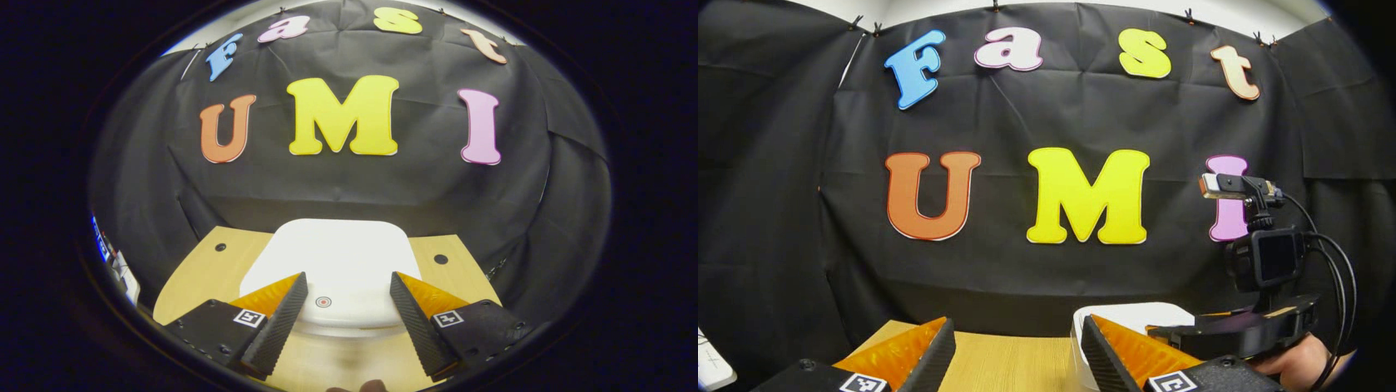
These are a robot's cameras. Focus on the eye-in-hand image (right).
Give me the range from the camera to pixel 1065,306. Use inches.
around 26 in
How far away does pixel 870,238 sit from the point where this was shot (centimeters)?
around 60 cm
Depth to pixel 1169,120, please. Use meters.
around 0.71 m
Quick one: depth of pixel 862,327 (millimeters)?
around 583 mm
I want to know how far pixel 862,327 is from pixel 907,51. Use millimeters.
around 1036 mm
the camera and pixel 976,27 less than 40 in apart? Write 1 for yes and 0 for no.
1
